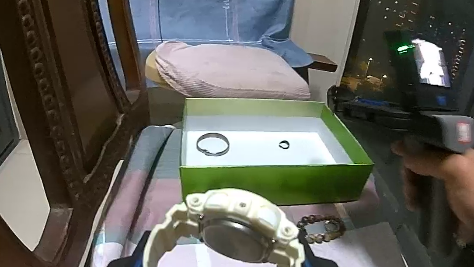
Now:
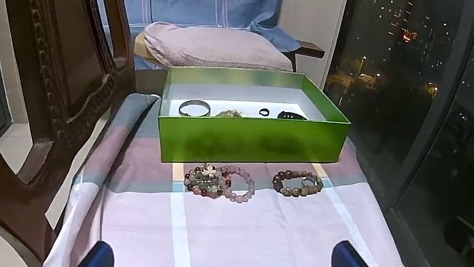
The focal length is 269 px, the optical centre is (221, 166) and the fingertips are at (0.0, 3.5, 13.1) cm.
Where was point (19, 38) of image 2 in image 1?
[22, 100]
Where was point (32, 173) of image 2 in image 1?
[53, 247]
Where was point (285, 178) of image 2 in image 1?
[309, 223]
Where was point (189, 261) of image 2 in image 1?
out of view
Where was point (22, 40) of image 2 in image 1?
[27, 104]
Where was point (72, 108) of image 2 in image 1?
[88, 164]
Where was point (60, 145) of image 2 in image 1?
[80, 208]
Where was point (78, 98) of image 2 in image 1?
[91, 141]
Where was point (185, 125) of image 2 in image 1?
[206, 173]
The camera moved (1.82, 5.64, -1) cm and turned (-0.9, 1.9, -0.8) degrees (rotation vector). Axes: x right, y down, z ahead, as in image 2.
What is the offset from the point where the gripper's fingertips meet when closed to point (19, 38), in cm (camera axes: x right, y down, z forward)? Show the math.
In image 1: (22, 100)
Lens distortion: too large to triangulate
Estimated depth ≈ 17.2 cm
Right of the camera ≈ -18.4 cm
Down from the camera ≈ -11.7 cm
Offset = (right, down, depth) - fingertips = (-18.4, -11.7, 17.2) - (0.0, 3.5, 13.1) = (-18.4, -15.2, 4.1) cm
Between the fingers? no
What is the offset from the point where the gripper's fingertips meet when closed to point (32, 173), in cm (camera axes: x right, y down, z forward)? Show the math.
In image 1: (53, 247)
Lens distortion: too large to triangulate
Estimated depth ≈ 19.1 cm
Right of the camera ≈ -16.4 cm
Down from the camera ≈ 0.7 cm
Offset = (right, down, depth) - fingertips = (-16.4, 0.7, 19.1) - (0.0, 3.5, 13.1) = (-16.4, -2.8, 6.0) cm
Between the fingers? no
